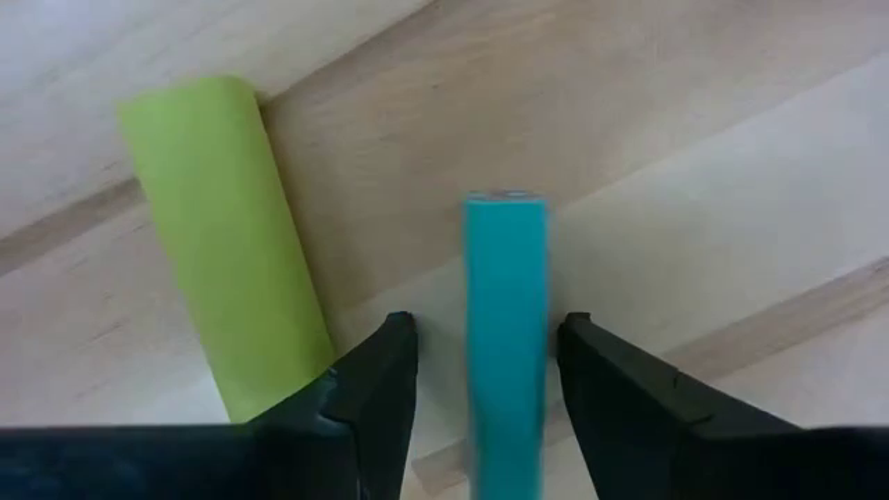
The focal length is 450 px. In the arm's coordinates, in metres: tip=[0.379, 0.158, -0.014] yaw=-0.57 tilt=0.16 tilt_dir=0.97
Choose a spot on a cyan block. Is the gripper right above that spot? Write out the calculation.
Cyan block: pixel (506, 334)
Where the gripper would land: (490, 332)
Gap right in the picture ~ 0.001 m
Gap up in the picture ~ 0.008 m
Picture right, in the arm's axes = (cos(yaw), sin(yaw)) = (cos(-0.57), sin(-0.57)) = (0.842, -0.540)
Picture up, in the arm's axes = (-sin(yaw), cos(yaw)) = (0.540, 0.842)
Move = gap right * picture right + gap up * picture up = 0.001 * (0.842, -0.540) + 0.008 * (0.540, 0.842) = (0.005, 0.006) m
Target = tip + move = (0.379, 0.158) + (0.005, 0.006) = (0.384, 0.164) m
Distance to move = sqrt(0.005**2 + 0.006**2) = 0.008 m
Lined up (within 0.02 m)? 0.008 < 0.02, so yes
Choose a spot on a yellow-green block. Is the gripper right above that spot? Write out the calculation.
Yellow-green block: pixel (222, 238)
Where the gripper would land: (490, 332)
Gap right in the picture ~ -0.053 m
Gap up in the picture ~ 0.027 m
Picture right, in the arm's axes = (cos(yaw), sin(yaw)) = (cos(-0.57), sin(-0.57)) = (0.842, -0.540)
Picture up, in the arm's axes = (-sin(yaw), cos(yaw)) = (0.540, 0.842)
Move = gap right * picture right + gap up * picture up = -0.053 * (0.842, -0.540) + 0.027 * (0.540, 0.842) = (-0.030, 0.051) m
Target = tip + move = (0.379, 0.158) + (-0.030, 0.051) = (0.349, 0.209) m
Distance to move = sqrt((-0.030)**2 + 0.051**2) = 0.059 m
Lined up (within 0.02 m)? 0.059 >= 0.02, so no
